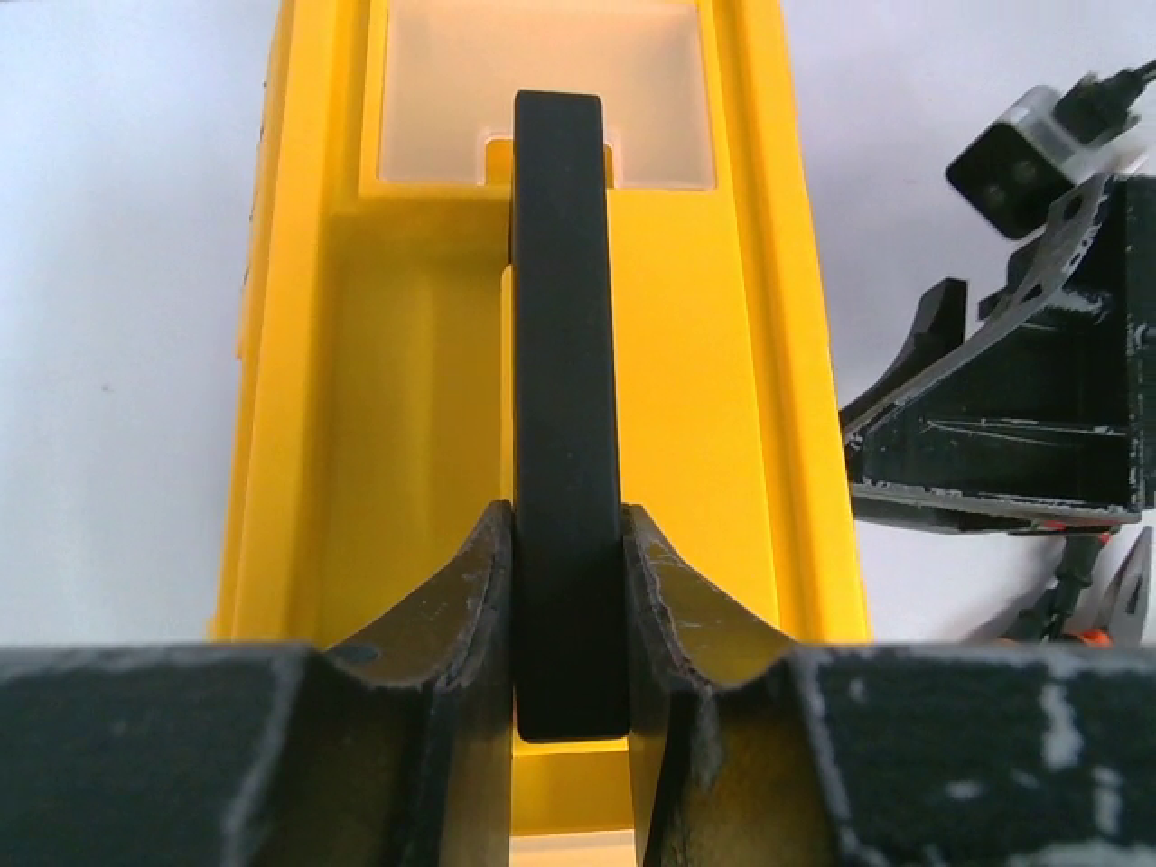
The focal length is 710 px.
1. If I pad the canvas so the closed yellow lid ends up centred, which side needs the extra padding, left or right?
left
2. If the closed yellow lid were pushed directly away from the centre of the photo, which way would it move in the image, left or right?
left
